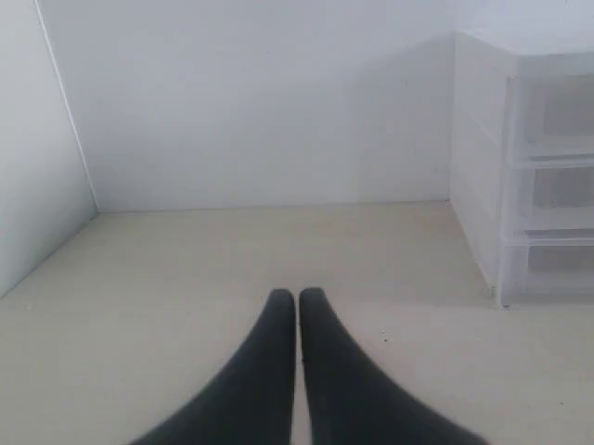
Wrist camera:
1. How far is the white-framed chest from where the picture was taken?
43.0 cm
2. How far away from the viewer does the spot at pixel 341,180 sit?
59.3 cm
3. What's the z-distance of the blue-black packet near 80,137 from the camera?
not found
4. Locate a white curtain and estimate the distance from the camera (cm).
not in view
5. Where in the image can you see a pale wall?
261,103
